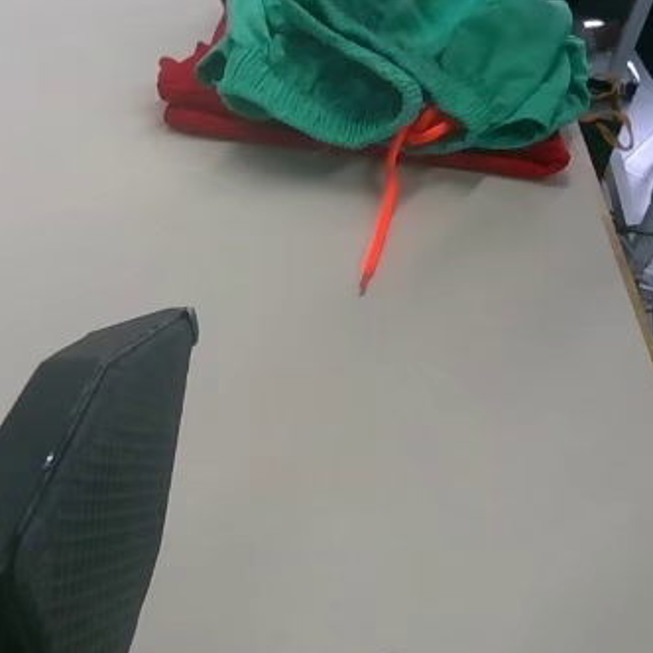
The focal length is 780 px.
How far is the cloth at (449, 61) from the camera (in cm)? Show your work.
True span ~ 18.8 cm
Edges: (231, 20), (585, 87)
Apparent span = sqrt((585 - 231)**2 + (87 - 20)**2) = 360 px
Distance = focal length * true span / apparent span = 780 * 18.8 / 360 = 40.7 cm
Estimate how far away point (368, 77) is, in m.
0.386
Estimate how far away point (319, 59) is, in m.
0.382
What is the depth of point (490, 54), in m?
0.404
